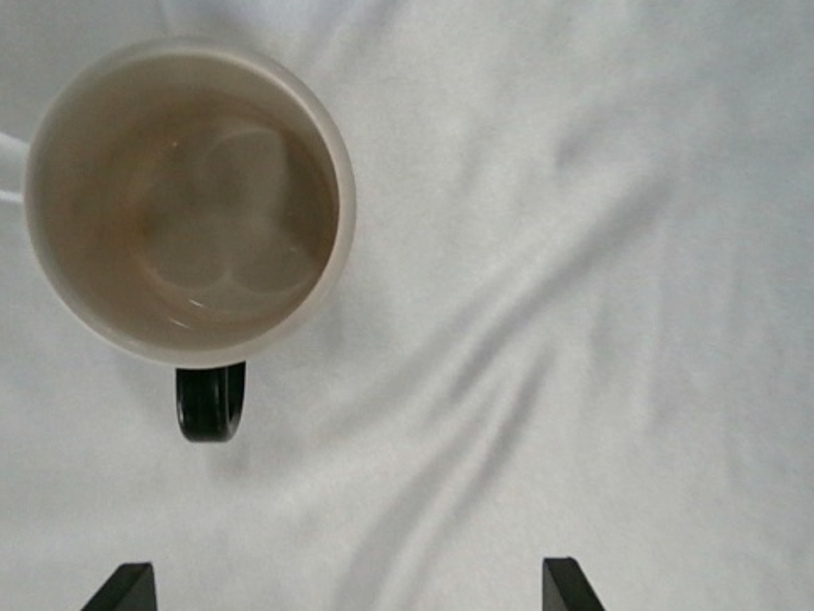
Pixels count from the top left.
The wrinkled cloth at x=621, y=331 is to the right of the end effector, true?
Yes
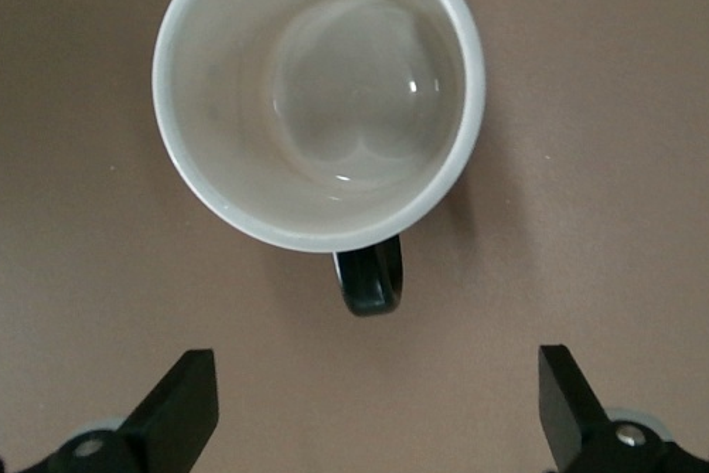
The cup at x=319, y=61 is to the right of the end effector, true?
No
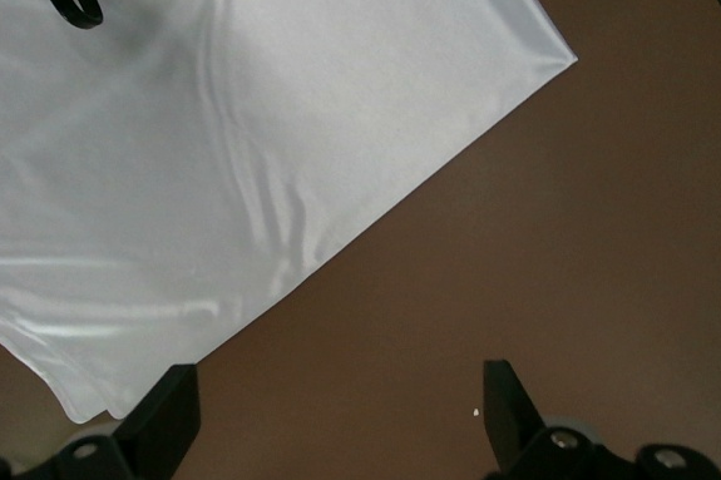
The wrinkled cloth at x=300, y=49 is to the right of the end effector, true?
No
